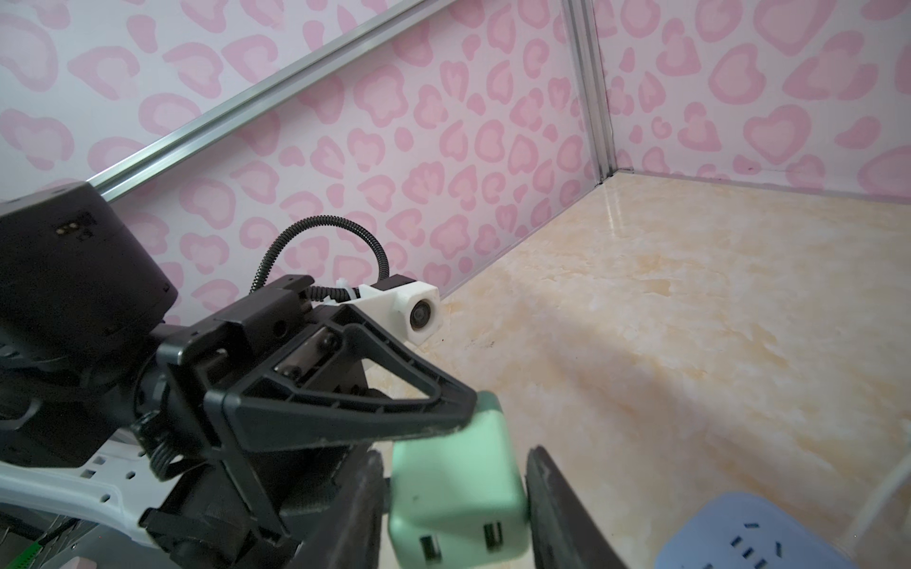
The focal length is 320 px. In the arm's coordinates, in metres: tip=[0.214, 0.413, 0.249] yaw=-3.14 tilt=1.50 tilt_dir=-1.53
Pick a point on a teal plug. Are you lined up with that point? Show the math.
Teal plug: pixel (457, 504)
Where the gripper would land if it went straight down: (449, 468)
Gap right in the image ≈ 0.002 m
Gap up in the image ≈ -0.010 m
Image right, in the arm's axes = (cos(yaw), sin(yaw)) = (cos(-3.14), sin(-3.14)) = (-1.000, -0.002)
Image up, in the arm's axes = (-sin(yaw), cos(yaw)) = (0.002, -1.000)
Move = gap right × image right + gap up × image up = 0.002 × (-1.000, -0.002) + (-0.010) × (0.002, -1.000) = (-0.002, 0.010) m
Goal = tip + move = (0.214, 0.413) + (-0.002, 0.010) = (0.212, 0.423) m
Distance to move = √((-0.002)² + 0.010²) = 0.010 m
Lined up (within 0.02 m)? 0.010 < 0.02, so yes
